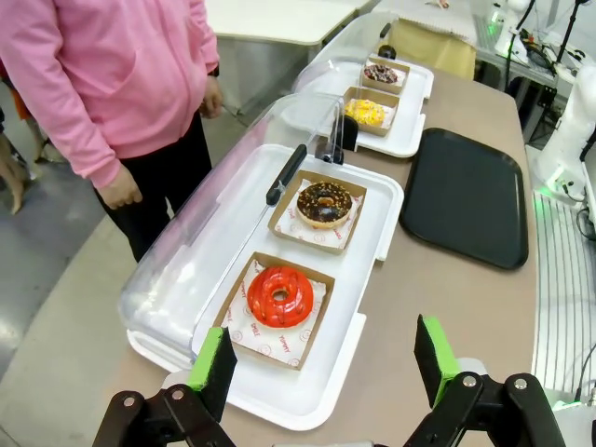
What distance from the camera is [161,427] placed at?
93mm

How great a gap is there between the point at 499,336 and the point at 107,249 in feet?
5.98

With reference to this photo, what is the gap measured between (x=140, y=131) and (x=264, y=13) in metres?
0.80

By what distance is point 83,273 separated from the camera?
60.42 inches

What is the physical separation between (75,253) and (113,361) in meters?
0.72

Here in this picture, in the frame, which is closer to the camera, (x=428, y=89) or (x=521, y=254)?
(x=521, y=254)

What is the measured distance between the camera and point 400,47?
53.36 inches

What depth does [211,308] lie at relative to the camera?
18.89 inches

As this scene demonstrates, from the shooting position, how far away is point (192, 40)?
0.62 meters

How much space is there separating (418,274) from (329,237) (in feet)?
0.53

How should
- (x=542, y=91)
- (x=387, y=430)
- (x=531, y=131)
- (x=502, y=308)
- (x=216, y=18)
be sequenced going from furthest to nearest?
(x=531, y=131)
(x=542, y=91)
(x=216, y=18)
(x=502, y=308)
(x=387, y=430)

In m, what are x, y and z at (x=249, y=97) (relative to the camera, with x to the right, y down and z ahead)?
(-0.412, -1.063, 2.311)

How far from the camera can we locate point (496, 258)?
54.0cm

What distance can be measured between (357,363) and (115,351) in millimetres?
1312

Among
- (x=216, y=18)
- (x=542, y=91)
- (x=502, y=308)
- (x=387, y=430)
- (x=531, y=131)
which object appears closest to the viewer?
(x=387, y=430)

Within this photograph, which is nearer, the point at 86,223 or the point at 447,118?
the point at 447,118

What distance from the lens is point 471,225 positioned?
580 mm

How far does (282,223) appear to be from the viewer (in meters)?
0.57

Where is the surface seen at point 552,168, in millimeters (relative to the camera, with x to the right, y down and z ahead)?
(748, -220, 806)

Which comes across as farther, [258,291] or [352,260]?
[352,260]

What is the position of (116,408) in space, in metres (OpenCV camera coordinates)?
(-0.061, 0.054, 0.088)

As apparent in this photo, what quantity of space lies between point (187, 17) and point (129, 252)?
1.36 metres

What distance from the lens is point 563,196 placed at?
0.82 metres
